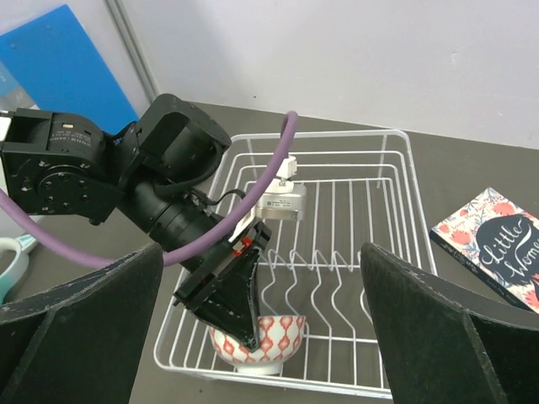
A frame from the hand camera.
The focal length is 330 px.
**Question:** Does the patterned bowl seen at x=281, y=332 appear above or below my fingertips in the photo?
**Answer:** below

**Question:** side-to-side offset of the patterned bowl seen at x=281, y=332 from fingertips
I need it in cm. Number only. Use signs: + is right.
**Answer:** 1.7

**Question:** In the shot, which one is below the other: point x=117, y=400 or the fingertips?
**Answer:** point x=117, y=400

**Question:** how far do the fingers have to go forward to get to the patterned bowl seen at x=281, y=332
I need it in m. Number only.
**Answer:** 0.043

